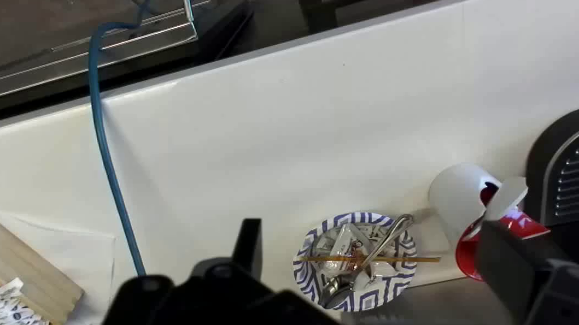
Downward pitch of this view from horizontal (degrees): 64
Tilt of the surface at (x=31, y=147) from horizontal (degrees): 0
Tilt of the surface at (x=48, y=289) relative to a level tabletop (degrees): 89
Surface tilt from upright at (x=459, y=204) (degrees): 8
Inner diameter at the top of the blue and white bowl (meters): 0.138
